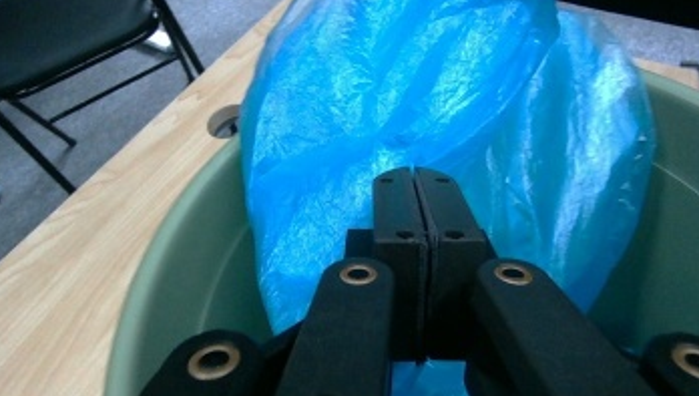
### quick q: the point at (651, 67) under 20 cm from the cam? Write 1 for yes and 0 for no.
0

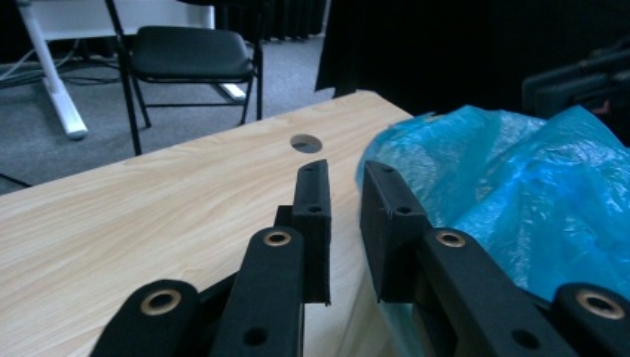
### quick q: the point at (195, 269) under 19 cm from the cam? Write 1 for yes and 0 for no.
0

